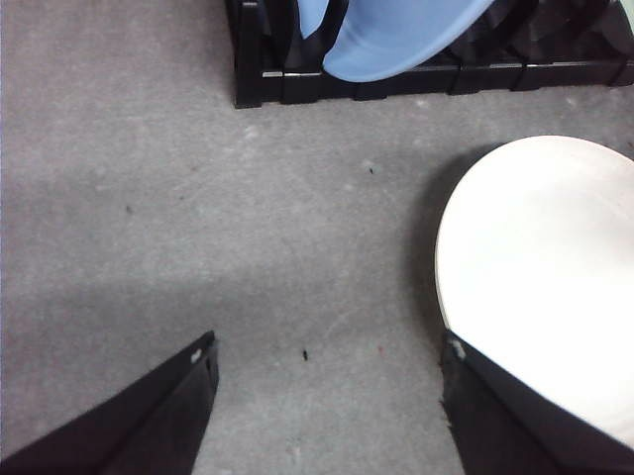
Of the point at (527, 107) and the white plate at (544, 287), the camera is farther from the point at (527, 107).
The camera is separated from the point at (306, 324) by 25 centimetres.
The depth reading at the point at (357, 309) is 26 centimetres.
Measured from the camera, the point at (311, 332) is 25 centimetres away.
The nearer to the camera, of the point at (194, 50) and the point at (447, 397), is the point at (447, 397).
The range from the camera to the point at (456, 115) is 33 centimetres.
